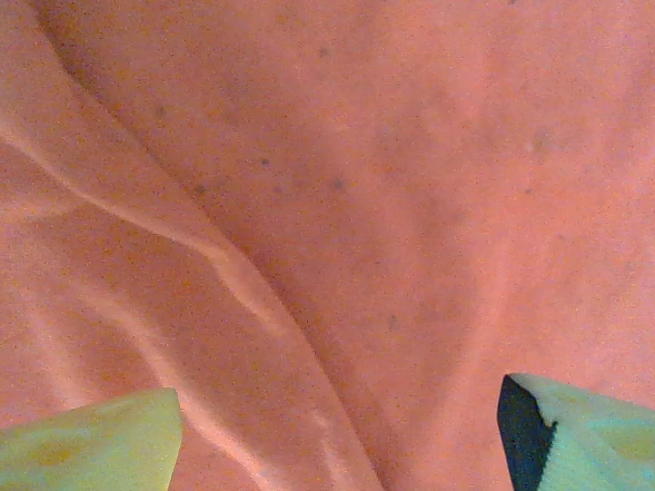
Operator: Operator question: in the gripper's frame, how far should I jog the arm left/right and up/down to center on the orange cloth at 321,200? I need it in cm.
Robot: Go 0.5 centimetres to the left and 2.8 centimetres up.
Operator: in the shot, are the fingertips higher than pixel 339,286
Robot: No.
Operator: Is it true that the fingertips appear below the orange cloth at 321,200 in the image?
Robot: Yes.
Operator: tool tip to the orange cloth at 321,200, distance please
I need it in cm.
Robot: The orange cloth at 321,200 is 5.2 centimetres away.
